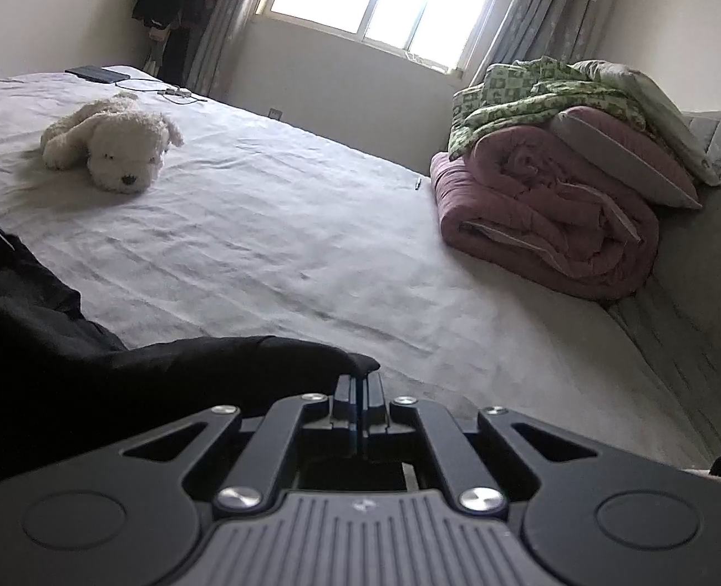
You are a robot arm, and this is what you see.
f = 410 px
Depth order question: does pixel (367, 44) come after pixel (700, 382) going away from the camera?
yes
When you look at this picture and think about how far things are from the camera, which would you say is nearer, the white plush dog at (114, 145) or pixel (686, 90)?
the white plush dog at (114, 145)
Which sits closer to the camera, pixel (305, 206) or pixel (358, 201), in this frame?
pixel (305, 206)
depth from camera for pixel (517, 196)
approx. 81.4 centimetres
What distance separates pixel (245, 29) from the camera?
approx. 214.5 centimetres
